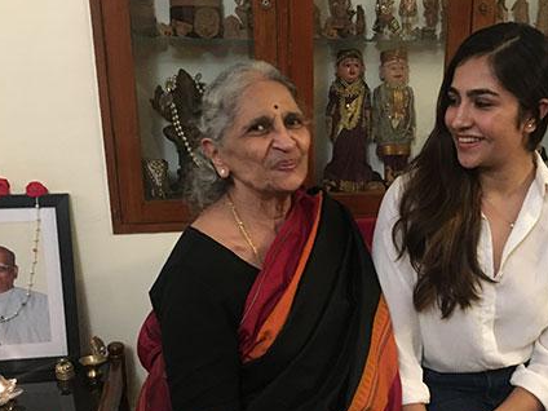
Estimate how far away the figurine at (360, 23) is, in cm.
195.8
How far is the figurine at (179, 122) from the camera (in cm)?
186.5
